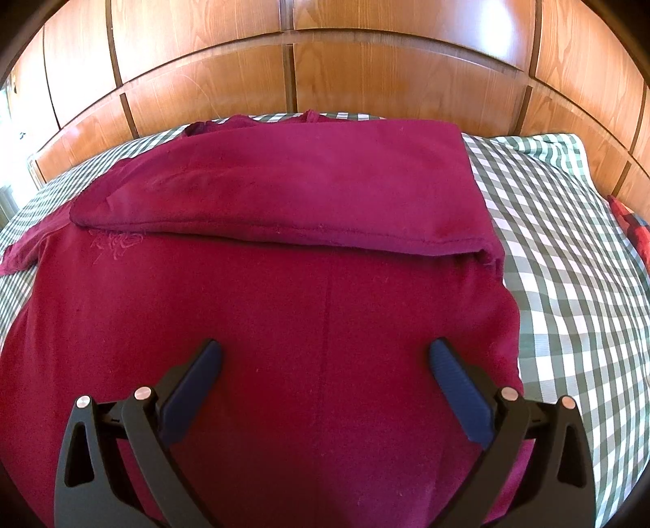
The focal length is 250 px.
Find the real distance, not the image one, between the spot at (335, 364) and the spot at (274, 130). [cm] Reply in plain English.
The 3D distance between the spot at (335, 364) and the spot at (274, 130) comes to 18.1 centimeters.
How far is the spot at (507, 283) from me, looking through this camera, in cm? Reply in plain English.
The spot at (507, 283) appears at a camera distance of 12.9 centimeters.
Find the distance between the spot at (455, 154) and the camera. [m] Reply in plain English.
Measured from the camera, the spot at (455, 154) is 0.168 meters away.
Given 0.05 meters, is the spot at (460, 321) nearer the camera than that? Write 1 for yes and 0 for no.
0
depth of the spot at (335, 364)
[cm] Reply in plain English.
Seen from the camera, the spot at (335, 364) lies at a depth of 9.9 centimeters.
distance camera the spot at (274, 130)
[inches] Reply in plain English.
From where the picture was taken, the spot at (274, 130) is about 7.1 inches away.
